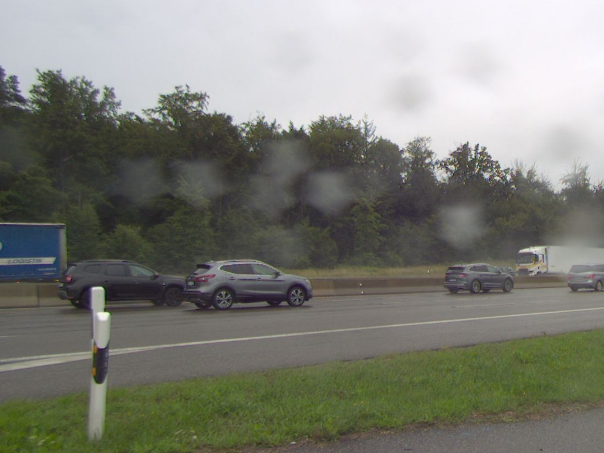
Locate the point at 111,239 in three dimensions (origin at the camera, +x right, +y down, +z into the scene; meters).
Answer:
(-21.06, 1.59, 70.62)

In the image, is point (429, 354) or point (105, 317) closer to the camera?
point (105, 317)

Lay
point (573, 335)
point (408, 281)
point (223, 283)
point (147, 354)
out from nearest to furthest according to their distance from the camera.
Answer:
point (147, 354), point (573, 335), point (223, 283), point (408, 281)

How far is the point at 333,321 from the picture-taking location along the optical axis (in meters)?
12.0

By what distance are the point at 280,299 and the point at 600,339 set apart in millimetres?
12647

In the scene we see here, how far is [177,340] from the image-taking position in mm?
9672

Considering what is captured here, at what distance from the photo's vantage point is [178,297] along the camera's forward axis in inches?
739

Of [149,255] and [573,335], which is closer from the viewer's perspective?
[573,335]

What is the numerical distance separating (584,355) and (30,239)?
35399 mm

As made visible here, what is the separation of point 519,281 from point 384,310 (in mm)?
26278

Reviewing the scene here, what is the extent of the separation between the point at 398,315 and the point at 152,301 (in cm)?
1162

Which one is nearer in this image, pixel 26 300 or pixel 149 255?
pixel 26 300

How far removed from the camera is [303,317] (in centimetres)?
1350

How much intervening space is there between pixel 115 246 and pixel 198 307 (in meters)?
53.9

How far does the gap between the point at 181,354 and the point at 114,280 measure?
1428 centimetres

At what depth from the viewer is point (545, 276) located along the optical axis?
39295 mm

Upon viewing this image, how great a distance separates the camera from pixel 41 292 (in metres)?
20.3

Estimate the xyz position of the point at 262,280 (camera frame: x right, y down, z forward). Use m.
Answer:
(-1.25, 1.74, 19.87)

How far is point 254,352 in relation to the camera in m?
7.76

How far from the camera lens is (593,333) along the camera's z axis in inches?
362

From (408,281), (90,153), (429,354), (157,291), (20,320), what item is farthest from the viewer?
(90,153)

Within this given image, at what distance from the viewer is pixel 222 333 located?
34.9 ft

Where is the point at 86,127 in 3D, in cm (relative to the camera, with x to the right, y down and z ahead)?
(-2886, -1290, 8725)
